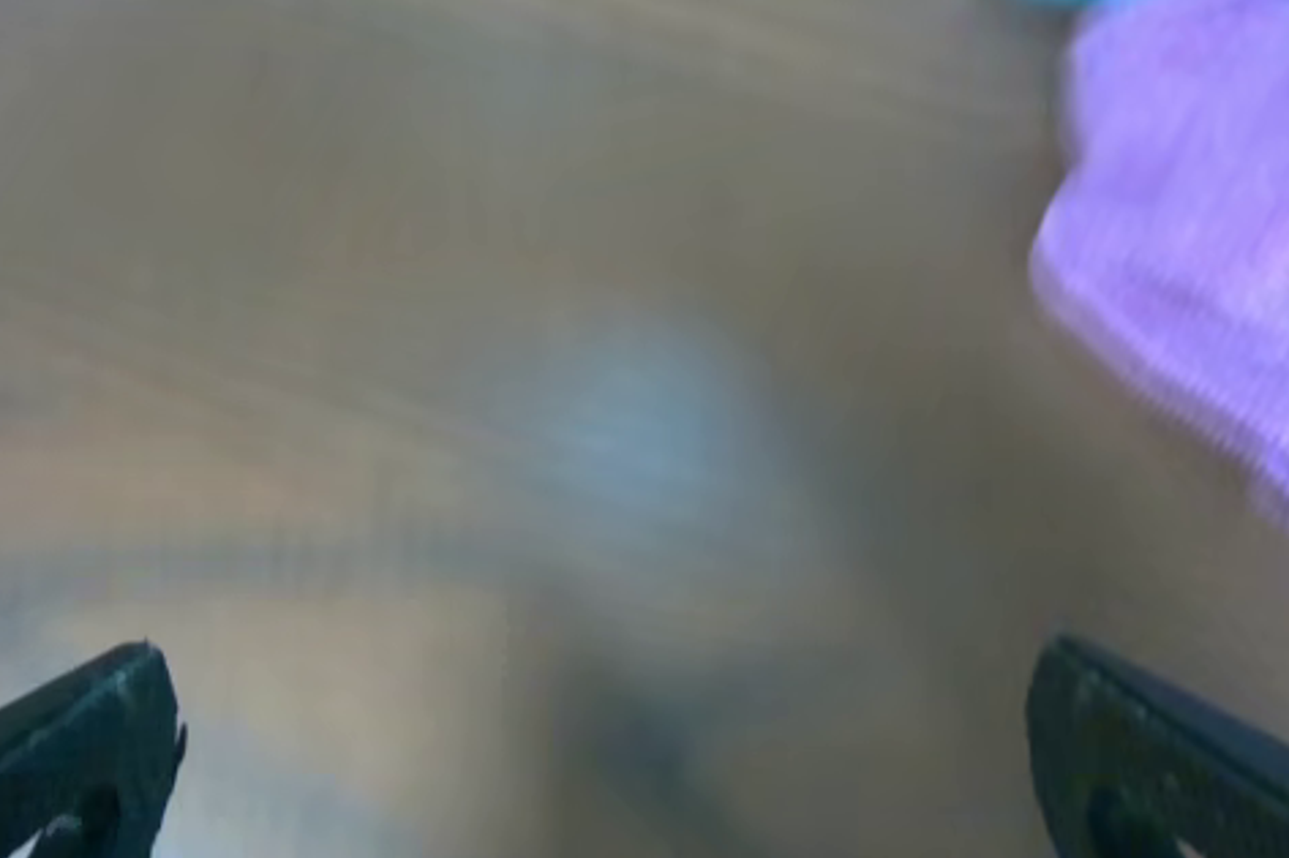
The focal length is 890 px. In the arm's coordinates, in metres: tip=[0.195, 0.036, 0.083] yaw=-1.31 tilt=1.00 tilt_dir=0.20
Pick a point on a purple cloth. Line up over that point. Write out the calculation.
Purple cloth: at (1254, 243)
Going straight down, the gripper lands at: (549, 819)
Offset right in the image ≈ 0.192 m
Offset up in the image ≈ 0.144 m
Image right, in the arm's axes = (cos(yaw), sin(yaw)) = (cos(-1.31), sin(-1.31)) = (0.258, -0.966)
Image up, in the arm's axes = (-sin(yaw), cos(yaw)) = (0.966, 0.258)
Move = offset right · image right + offset up · image up = 0.192 · (0.258, -0.966) + 0.144 · (0.966, 0.258) = (0.189, -0.148) m
Goal = tip + move = (0.195, 0.036) + (0.189, -0.148) = (0.384, -0.112) m
Length of the move = √(0.189² + (-0.148)²) = 0.240 m
Already lined up (within 0.02 m)? 0.240 ≥ 0.02, so no
